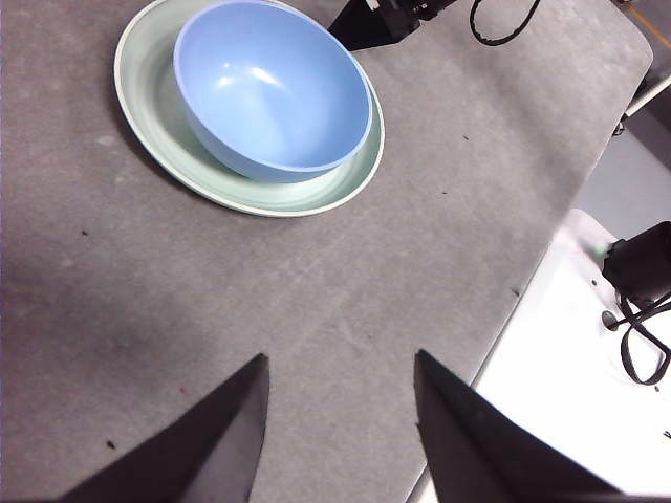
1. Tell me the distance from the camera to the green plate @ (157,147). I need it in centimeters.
31.2 centimeters
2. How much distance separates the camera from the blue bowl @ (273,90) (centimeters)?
39.0 centimeters
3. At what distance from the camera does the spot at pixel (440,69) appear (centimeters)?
50.6 centimeters
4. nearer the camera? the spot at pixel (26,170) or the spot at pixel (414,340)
the spot at pixel (26,170)
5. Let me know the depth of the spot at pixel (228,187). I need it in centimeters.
33.3 centimeters
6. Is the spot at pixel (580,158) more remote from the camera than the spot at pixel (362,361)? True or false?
true
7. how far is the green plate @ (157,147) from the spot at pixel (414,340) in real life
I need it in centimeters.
22.3 centimeters
